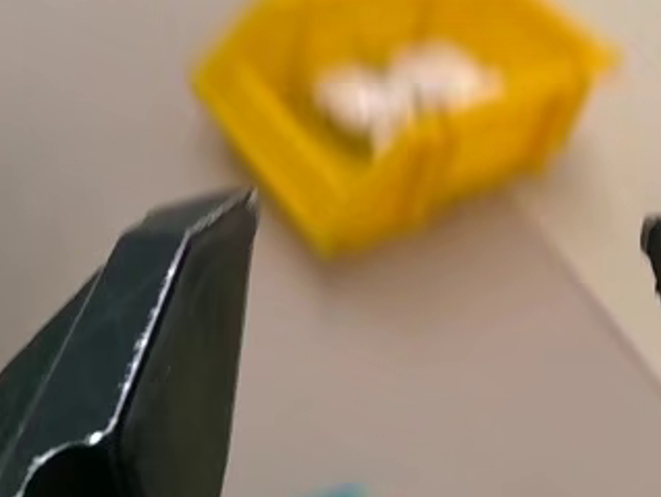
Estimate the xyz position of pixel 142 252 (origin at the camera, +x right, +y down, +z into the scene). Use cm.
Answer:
(-1.6, 0.0, 7.3)

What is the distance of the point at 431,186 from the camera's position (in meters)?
0.376

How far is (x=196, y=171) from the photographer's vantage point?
1.287 feet

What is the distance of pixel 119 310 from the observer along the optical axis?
6.7cm

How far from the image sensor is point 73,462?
0.059 metres

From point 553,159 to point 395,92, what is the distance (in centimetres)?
10.4

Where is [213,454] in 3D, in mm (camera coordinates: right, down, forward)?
(-11, 19, 78)

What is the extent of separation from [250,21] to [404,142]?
9.9 centimetres

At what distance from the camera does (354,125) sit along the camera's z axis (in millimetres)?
397

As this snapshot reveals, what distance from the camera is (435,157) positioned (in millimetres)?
359

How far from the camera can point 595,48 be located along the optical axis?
390mm

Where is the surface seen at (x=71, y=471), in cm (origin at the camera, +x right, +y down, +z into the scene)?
(-1.8, 1.5, 5.9)

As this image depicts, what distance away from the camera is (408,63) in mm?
431

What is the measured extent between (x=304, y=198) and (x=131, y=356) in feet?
0.978

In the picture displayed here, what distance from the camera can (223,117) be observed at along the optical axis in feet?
1.260
